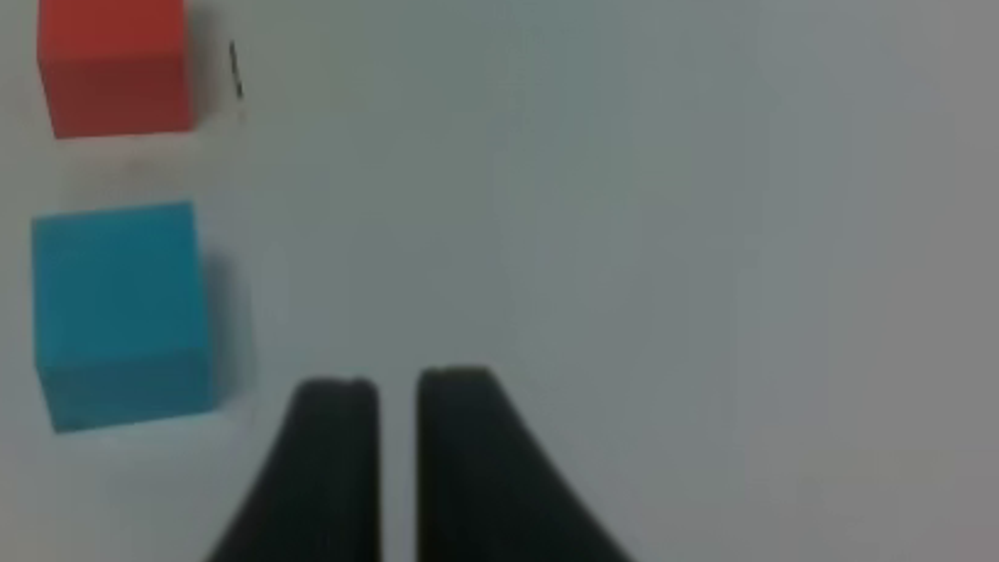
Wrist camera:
If you cropped rows off the top of the photo one at a time, which of the matte blue cube at (120, 323) or the small red matte cube at (111, 10) would disappear first? -> The small red matte cube.
Looking from the bottom of the picture upward, is the matte blue cube at (120, 323) seen earlier than the small red matte cube at (111, 10)? -> Yes.
